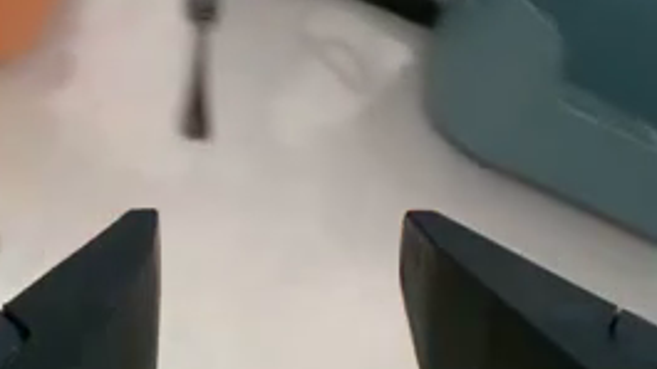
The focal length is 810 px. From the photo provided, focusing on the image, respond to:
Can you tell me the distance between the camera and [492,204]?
586 millimetres

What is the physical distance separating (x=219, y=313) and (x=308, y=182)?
12.8cm

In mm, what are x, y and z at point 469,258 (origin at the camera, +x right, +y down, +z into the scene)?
(15, 8, 93)

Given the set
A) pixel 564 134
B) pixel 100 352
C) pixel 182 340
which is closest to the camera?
pixel 100 352

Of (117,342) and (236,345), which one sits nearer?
(117,342)

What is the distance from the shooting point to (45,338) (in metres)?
0.068

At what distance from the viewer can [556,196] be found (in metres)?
0.634

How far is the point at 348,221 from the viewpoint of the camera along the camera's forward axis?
0.496 meters

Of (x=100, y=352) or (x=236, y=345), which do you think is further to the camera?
(x=236, y=345)

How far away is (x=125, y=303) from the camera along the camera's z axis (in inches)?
3.09

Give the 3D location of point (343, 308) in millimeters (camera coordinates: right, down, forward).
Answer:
(6, 66, 447)

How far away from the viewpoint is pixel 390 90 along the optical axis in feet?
2.042

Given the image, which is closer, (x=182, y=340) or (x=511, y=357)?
(x=511, y=357)

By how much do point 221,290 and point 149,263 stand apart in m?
0.324

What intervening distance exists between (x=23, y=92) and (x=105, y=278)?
1.229 ft

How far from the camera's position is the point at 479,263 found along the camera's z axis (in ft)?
0.301

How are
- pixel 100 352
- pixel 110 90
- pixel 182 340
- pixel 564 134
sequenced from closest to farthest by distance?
pixel 100 352
pixel 182 340
pixel 110 90
pixel 564 134

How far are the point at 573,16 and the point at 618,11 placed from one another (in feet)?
0.112

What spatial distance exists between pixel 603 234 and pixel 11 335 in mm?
609

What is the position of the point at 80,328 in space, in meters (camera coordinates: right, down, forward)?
(-0.022, 0.013, 0.070)

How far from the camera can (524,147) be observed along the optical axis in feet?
1.855

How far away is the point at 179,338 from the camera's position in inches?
14.82

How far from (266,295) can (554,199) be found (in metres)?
0.290
